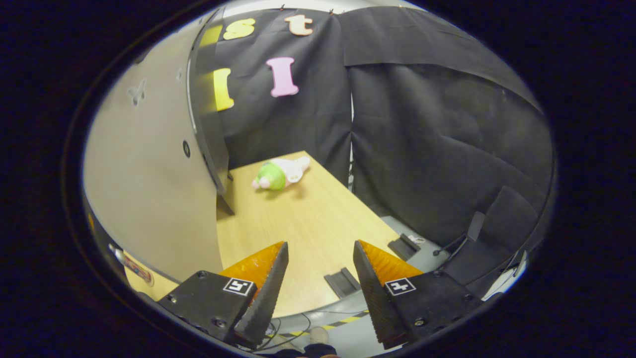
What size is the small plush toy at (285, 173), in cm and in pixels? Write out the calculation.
Real span ≈ 16.3 cm
Opposite edges: (256, 175), (304, 172)
Apparent span = √((304 − 256)² + (175 − 172)²) = 48 px
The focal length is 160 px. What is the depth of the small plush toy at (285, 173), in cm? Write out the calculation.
Distance from the camera = focal length × real span ÷ apparent span = 160 × 16.3 ÷ 48 = 54.3 cm
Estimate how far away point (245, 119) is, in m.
0.741
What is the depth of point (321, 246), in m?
0.365
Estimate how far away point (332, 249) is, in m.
0.354
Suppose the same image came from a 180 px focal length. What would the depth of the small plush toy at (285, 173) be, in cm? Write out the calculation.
Distance from the camera = focal length × real span ÷ apparent span = 180 × 16.3 ÷ 48 = 61.1 cm
